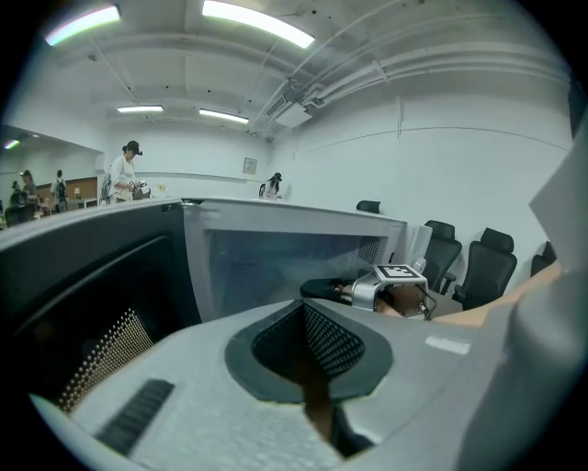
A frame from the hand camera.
I need to know which of the spot at (322, 193) and the spot at (396, 277) is farther from the camera. Tell me briefly.
The spot at (322, 193) is further.
Which is more close to camera, the spot at (344, 136) or the spot at (256, 122)? Tell me briefly.
The closer one is the spot at (344, 136).
The spot at (250, 109): less than 7 metres from camera? Write 1 for yes and 0 for no.
1
Does the spot at (291, 226) fall at a range of less than 0.072 metres from the camera? Write 1 for yes and 0 for no.
0
